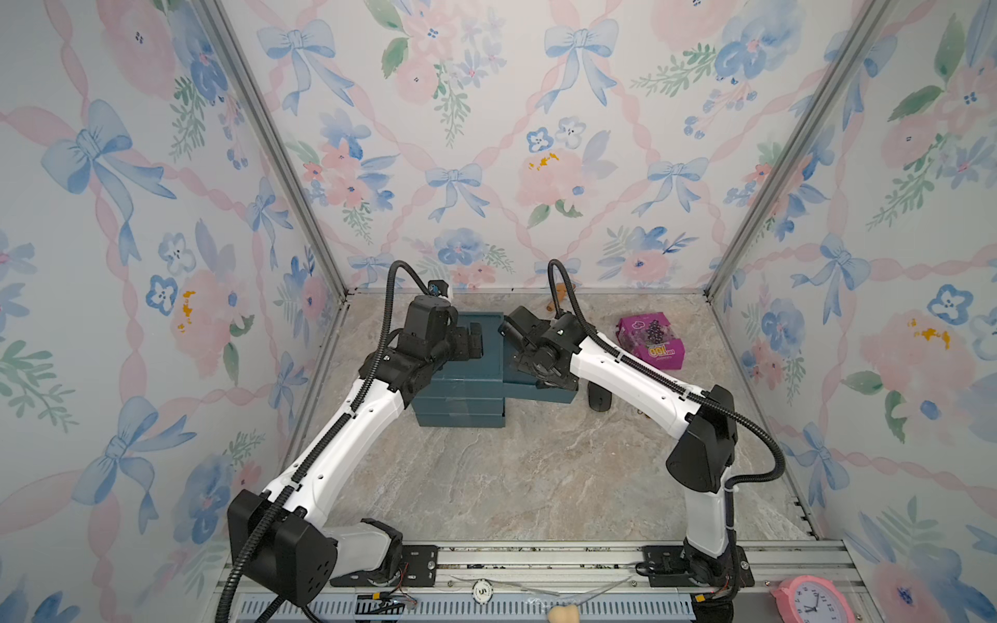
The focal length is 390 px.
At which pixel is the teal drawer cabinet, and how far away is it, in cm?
(465, 394), 81.9 cm
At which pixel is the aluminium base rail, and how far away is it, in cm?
(609, 571), 76.6 cm
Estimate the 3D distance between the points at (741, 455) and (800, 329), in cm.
32.3
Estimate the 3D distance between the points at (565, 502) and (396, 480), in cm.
37.5
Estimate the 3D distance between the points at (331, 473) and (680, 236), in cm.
107.8
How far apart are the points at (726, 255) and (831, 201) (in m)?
0.335
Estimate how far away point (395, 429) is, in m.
0.946
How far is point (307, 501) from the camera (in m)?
0.411
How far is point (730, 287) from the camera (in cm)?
118.4
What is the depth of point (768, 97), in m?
0.837
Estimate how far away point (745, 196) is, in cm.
101.8
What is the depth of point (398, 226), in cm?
109.0
